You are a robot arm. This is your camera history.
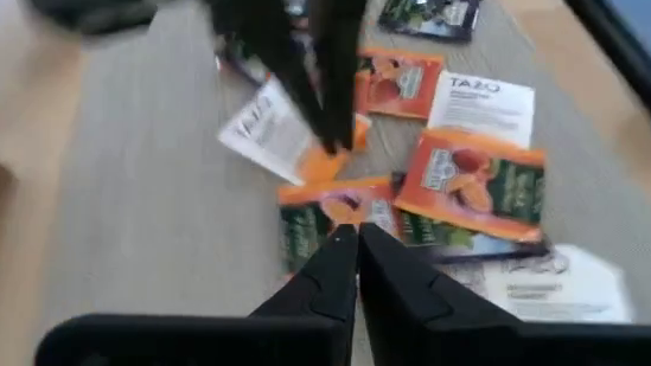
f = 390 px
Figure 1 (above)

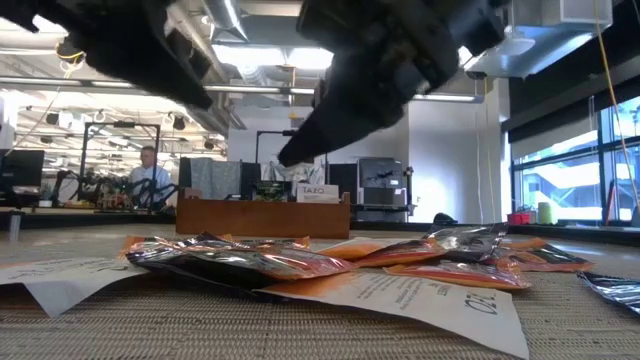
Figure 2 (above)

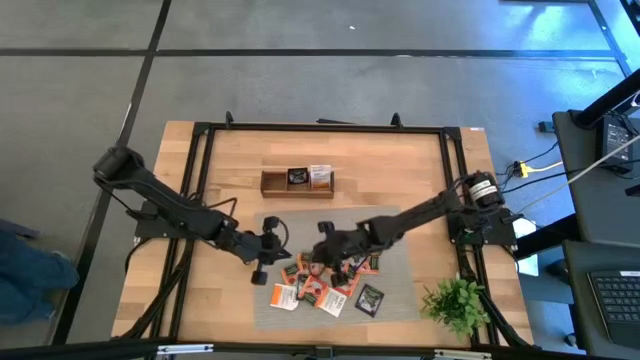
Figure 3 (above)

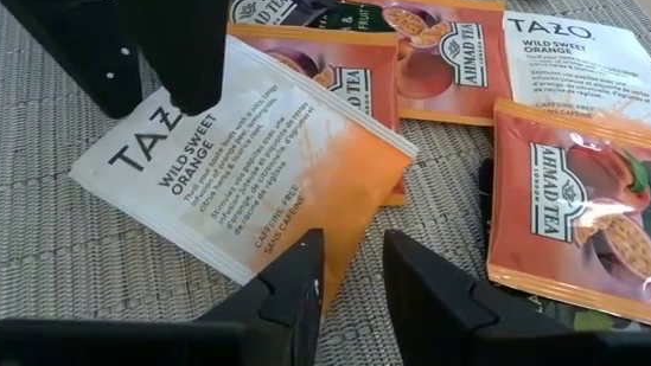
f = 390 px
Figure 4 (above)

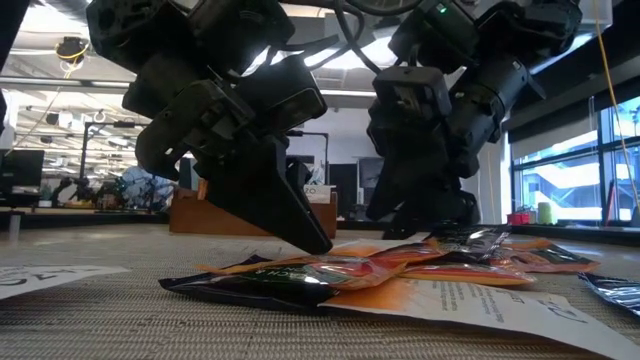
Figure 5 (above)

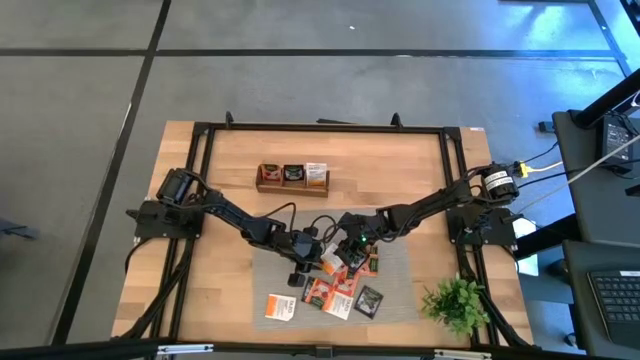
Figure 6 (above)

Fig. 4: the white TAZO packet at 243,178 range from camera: 107 mm.
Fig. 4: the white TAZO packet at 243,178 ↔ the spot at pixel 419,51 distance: 82 mm.
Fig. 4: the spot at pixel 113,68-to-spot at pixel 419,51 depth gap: 31 mm.
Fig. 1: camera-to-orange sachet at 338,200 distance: 231 mm.
